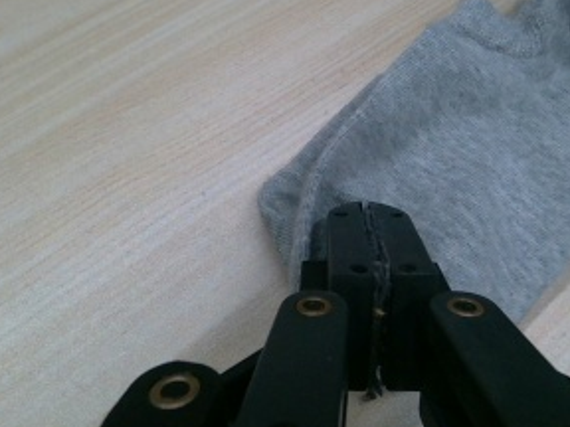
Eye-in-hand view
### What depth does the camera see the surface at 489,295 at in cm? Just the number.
9.4

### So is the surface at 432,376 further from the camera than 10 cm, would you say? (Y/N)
N

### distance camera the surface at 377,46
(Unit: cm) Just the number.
15.6

